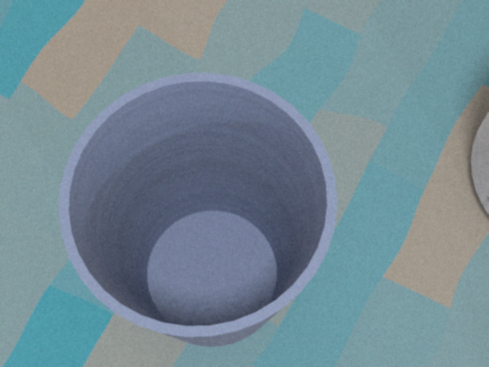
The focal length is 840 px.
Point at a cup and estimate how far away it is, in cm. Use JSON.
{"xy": [198, 206], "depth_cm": 34.0}
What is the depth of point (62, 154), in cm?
35.8
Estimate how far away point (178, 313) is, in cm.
33.0
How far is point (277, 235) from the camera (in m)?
0.324
